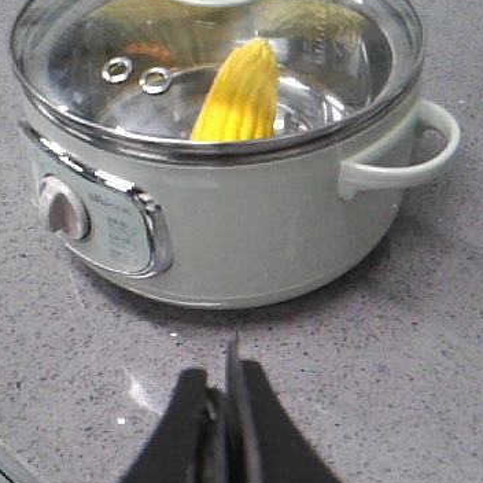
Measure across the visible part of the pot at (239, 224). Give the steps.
Real span ≈ 22.6 cm
Opposite edges: (32, 180), (421, 57)
Span in pixels = √((421 - 32)² + (180 - 57)²) = 408 px
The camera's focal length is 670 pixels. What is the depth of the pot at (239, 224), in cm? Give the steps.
Distance = focal length × real span / span in pixels = 670 × 22.6 / 408 = 37.1 cm
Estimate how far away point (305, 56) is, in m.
0.484
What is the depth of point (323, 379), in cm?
39.3
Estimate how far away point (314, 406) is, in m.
0.381
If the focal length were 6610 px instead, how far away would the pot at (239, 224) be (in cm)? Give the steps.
Distance = focal length × real span / span in pixels = 6610 × 22.6 / 408 = 366.1 cm
